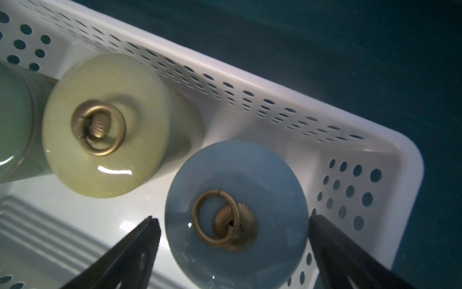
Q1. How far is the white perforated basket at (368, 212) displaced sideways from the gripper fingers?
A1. Right 8.4 centimetres.

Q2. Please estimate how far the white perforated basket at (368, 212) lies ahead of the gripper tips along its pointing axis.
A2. 0.9 centimetres.

